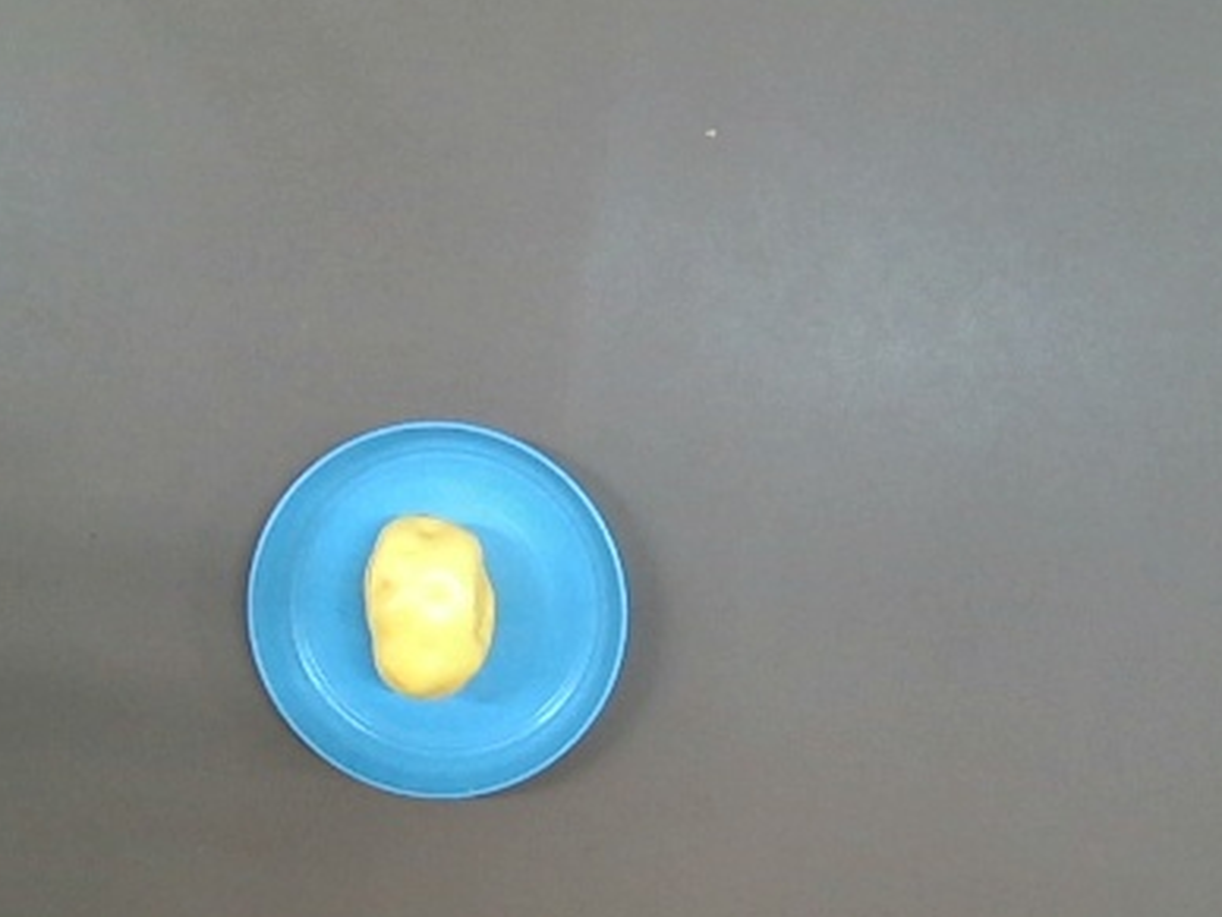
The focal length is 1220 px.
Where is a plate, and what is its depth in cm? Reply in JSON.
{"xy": [483, 738], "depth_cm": 65.9}
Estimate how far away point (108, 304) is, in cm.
64.1
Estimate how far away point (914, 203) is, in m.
0.624
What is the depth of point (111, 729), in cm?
67.4
